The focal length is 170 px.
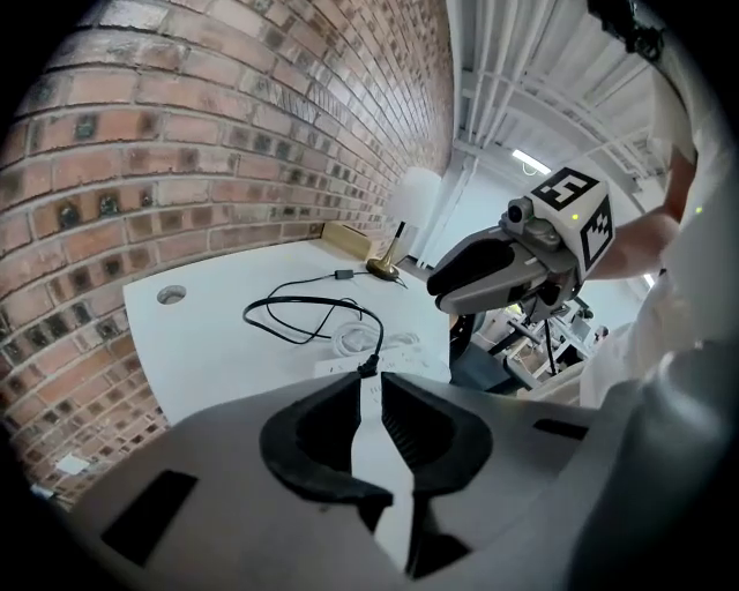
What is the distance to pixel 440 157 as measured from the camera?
1.984m

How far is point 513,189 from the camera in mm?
2506

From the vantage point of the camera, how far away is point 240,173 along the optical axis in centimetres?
30.3

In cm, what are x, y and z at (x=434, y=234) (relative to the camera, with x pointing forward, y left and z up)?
(339.7, -133.8, 114.4)

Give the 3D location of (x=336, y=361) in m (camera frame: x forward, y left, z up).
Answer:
(0.244, 0.050, -0.107)

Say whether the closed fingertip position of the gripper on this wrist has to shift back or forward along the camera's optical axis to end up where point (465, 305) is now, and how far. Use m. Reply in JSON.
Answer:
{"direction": "forward", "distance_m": 0.036}

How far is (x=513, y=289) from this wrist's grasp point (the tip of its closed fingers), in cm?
12.9

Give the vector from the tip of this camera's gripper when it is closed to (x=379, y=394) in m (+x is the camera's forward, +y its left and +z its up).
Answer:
(0.130, -0.006, -0.104)

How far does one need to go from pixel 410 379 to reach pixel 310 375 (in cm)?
18.8

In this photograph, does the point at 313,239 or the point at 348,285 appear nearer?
the point at 348,285

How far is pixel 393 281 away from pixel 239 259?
48.0 cm

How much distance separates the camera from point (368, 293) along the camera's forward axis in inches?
18.91

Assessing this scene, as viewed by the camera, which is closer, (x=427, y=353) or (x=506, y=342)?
(x=427, y=353)

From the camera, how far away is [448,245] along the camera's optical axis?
336.7 centimetres

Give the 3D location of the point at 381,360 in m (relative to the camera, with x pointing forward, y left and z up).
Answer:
(0.266, -0.018, -0.113)

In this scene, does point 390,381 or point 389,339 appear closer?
point 390,381

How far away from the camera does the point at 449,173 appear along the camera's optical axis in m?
3.017

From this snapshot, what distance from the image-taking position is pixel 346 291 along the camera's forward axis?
0.452 meters

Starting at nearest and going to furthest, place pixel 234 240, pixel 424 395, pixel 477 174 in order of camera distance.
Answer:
1. pixel 424 395
2. pixel 234 240
3. pixel 477 174

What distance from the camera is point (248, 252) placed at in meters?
0.430

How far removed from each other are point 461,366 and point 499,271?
709mm

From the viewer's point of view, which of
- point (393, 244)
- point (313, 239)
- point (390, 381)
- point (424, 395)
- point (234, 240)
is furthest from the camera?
point (313, 239)

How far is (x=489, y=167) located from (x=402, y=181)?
3.389m

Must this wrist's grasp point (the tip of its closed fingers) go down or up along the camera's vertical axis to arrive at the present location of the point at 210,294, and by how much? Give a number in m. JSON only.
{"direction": "up", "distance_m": 0.044}

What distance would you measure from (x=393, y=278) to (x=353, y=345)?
1.245 ft

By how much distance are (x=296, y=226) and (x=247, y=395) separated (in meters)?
0.550

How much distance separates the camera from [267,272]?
15.30 inches
